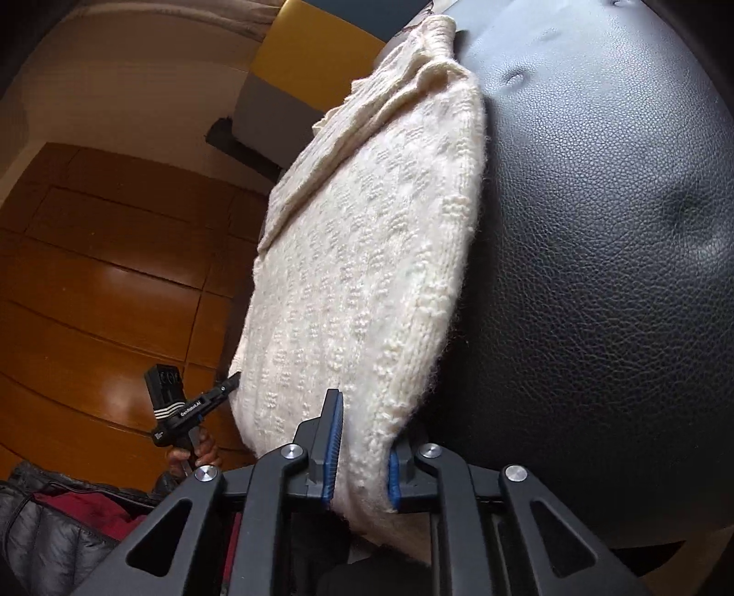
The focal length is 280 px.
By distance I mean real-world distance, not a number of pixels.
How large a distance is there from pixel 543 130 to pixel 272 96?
116.9cm

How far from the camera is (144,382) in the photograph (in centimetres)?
103.5

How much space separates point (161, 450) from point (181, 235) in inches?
45.44

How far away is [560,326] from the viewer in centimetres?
8.4

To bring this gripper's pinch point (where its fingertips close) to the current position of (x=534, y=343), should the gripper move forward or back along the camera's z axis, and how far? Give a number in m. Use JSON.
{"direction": "back", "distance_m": 0.037}

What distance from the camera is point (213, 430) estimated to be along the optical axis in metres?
1.119

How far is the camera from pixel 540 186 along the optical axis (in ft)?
0.324

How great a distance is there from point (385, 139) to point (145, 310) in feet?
4.735

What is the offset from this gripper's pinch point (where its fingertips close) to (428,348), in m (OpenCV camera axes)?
(0.024, -0.026, -0.024)

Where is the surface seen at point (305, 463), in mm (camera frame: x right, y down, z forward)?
(-17, 43, 76)

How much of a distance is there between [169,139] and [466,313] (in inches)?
75.29

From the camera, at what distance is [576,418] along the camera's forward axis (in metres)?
0.070

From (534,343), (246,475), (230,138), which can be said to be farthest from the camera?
(230,138)

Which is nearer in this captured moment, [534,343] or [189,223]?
[534,343]

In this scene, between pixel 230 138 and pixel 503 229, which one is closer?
pixel 503 229

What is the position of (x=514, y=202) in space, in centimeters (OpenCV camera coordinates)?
(7.2, -5.5, 11.0)

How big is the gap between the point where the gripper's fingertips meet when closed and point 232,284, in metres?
1.512

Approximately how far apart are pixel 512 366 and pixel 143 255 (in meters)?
1.687

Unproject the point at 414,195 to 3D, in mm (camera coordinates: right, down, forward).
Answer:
(31, -72, 150)

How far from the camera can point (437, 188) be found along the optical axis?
132 mm

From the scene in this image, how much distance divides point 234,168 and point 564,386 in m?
1.886

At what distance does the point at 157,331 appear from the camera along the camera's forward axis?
1.139m

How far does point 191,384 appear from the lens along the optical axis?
117.9 centimetres

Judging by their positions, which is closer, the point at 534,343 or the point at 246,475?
the point at 246,475

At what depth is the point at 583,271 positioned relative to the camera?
79 mm

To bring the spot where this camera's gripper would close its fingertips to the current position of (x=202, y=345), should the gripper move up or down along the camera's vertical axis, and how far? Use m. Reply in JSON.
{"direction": "down", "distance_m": 0.087}

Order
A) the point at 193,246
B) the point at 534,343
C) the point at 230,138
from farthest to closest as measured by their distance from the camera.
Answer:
the point at 193,246 → the point at 230,138 → the point at 534,343
